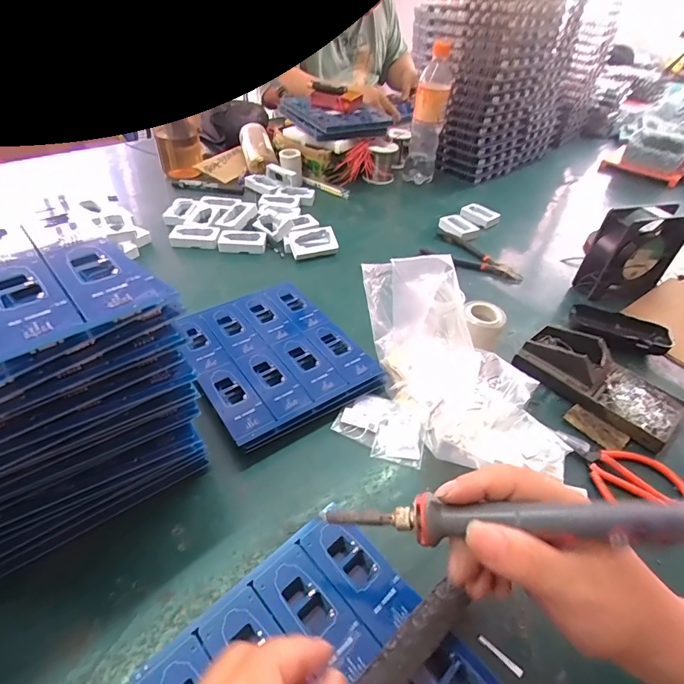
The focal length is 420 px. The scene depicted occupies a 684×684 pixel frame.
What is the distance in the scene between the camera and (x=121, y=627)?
28.0cm

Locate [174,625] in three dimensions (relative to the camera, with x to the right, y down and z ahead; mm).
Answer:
(-113, 192, 282)

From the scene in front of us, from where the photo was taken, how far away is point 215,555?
31.6 cm

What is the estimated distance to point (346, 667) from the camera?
256 mm

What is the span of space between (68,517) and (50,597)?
2.05 inches

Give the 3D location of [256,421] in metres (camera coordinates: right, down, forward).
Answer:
(-0.076, 0.071, 0.371)

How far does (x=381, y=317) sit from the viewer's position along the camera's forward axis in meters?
0.499

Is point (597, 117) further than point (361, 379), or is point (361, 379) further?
point (597, 117)

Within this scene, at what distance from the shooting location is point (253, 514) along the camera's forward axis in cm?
33.9

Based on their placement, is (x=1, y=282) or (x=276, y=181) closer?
(x=1, y=282)

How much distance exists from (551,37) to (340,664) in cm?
107.7

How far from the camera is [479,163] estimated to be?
0.867 m

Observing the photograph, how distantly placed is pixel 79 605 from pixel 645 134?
1.353m

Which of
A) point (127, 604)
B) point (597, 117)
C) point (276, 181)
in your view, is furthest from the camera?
point (597, 117)

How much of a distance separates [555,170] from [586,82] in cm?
21.8

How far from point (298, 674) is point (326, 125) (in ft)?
2.607

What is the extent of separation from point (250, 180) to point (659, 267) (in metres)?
0.687

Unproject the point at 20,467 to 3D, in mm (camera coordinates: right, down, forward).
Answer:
(-187, 73, 243)

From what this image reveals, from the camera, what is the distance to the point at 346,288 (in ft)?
1.939

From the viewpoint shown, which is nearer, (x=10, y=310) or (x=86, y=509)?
(x=10, y=310)

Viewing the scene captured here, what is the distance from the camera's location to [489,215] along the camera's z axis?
2.471ft

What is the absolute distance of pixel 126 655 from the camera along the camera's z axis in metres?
0.270

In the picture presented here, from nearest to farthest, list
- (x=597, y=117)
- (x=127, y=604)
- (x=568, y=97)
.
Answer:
1. (x=127, y=604)
2. (x=568, y=97)
3. (x=597, y=117)
